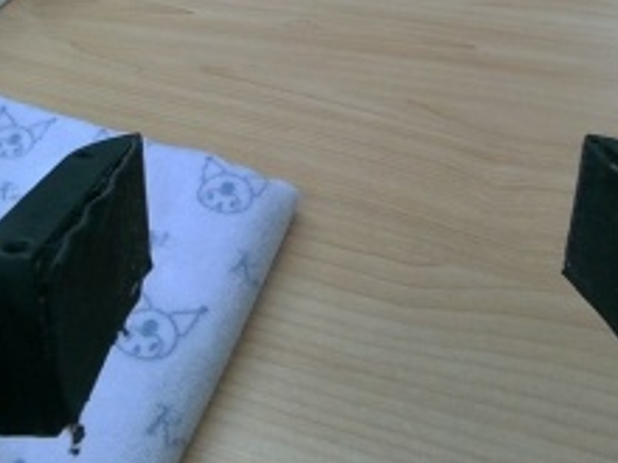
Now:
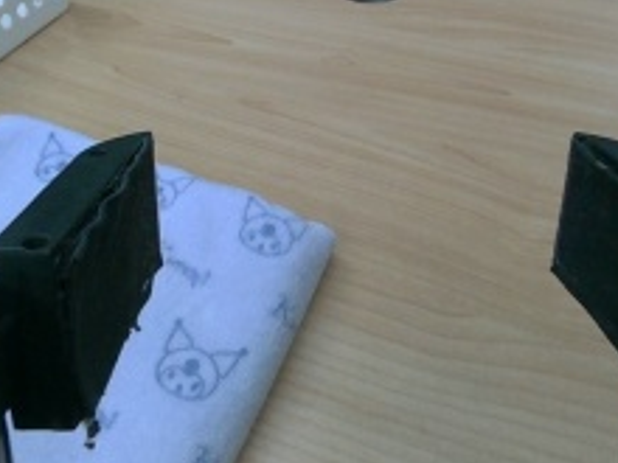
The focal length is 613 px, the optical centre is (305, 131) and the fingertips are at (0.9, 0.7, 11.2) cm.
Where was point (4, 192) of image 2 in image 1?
out of view
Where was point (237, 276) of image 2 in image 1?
[196, 236]
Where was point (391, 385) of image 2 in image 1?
[359, 337]
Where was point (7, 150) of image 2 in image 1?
out of view
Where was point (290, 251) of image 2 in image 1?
[250, 207]
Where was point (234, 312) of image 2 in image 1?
[193, 272]
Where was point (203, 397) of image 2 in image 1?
[162, 356]
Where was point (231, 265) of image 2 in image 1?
[190, 225]
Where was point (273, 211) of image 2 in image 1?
[232, 170]
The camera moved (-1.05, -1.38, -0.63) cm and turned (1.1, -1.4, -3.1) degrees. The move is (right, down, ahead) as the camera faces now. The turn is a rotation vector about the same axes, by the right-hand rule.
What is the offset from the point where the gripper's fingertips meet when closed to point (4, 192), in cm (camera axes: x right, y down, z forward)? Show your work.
Same point in image 1: out of view, so can't triangulate
Estimated depth: about 26.1 cm
Right of the camera = (x - centre x) * depth / focal length = (4 - 305) * 26.1 / 613 = -12.8 cm
Down from the camera = (y - centre y) * depth / focal length = (192 - 131) * 26.1 / 613 = 2.6 cm
From the fingertips = (right, down, depth) - fingertips = (-12.8, 2.6, 26.1) - (0.9, 0.7, 11.2) = (-13.7, 1.9, 14.9) cm
Would closing now pinch that exact spot? no
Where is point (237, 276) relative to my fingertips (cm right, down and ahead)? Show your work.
Same point in image 1: (196, 236)
Lens distortion: small
With the camera's turn undone = (196, 236) rotated by (-1.1, 1.4, 3.1) degrees = (205, 242)
Disparity in y = 242 - 276 = -34 px
Pixels from centre = 242 - 131 = 111 px
Depth = (focal length * move down - pixels from centre * move ahead) / disparity = (613 * (-1.38) - 111 * (-0.63)) / (-34) = (-845.94 - (-69.93)) / (-34) = -776.01 / (-34) = 22.8 cm
Right of the camera = (x - centre x) * depth / focal length = (237 - 305) * 22.8 / 613 = -2.5 cm
Down from the camera = (y - centre y) * depth / focal length = (276 - 131) * 22.8 / 613 = 5.4 cm
From the fingertips = (right, down, depth) - fingertips = (-2.5, 5.4, 22.8) - (0.9, 0.7, 11.2) = (-3.4, 4.7, 11.6) cm
Would closing now pinch that exact spot? no
